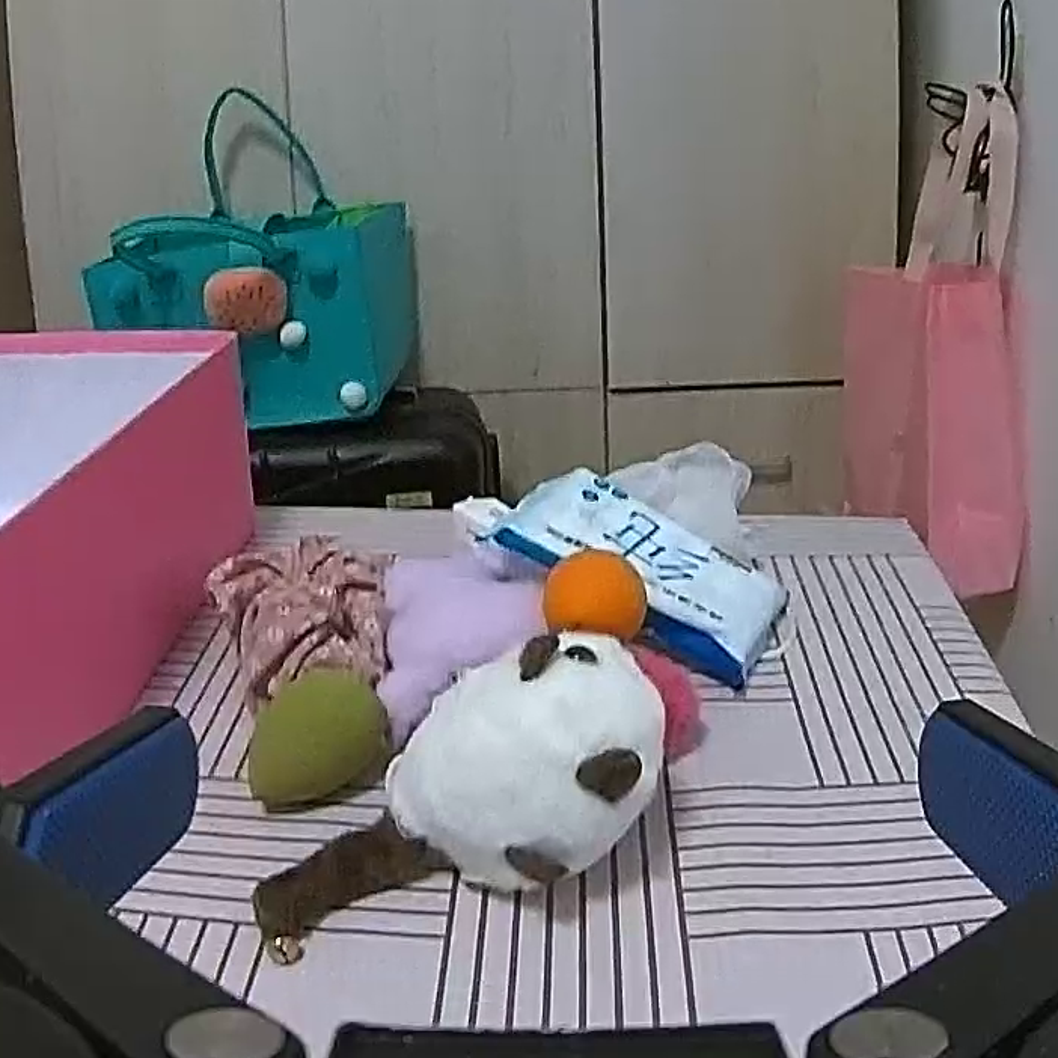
Operator: width of the green sponge, in inches? Digits only.
Robot: 2.1
Operator: I'm trying to tell which is farther from the camera, the blue-and-white packet or the green sponge.
Robot: blue-and-white packet
Operator: The orange ball at column 590, row 591 to the blue-and-white packet at column 707, row 605, how far, in inches? Digits only.
Robot: 2.5
